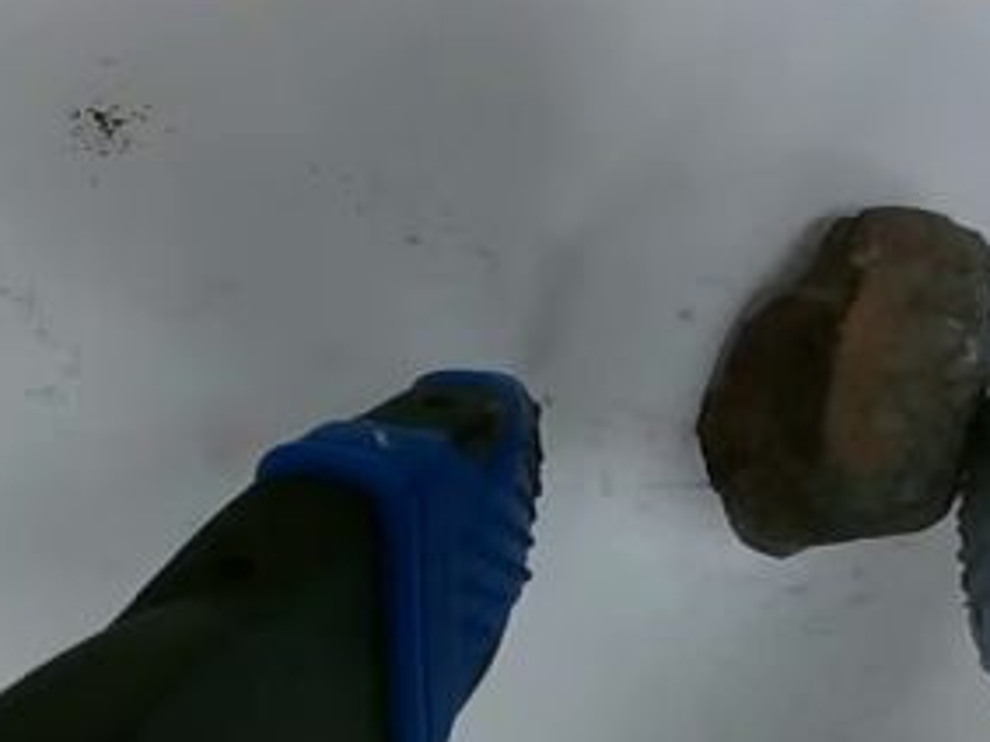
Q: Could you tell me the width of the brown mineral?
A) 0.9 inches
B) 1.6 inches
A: A)
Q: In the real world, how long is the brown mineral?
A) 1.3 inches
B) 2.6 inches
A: A)
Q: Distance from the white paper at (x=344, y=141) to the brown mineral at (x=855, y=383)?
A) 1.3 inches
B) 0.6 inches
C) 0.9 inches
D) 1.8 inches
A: D)
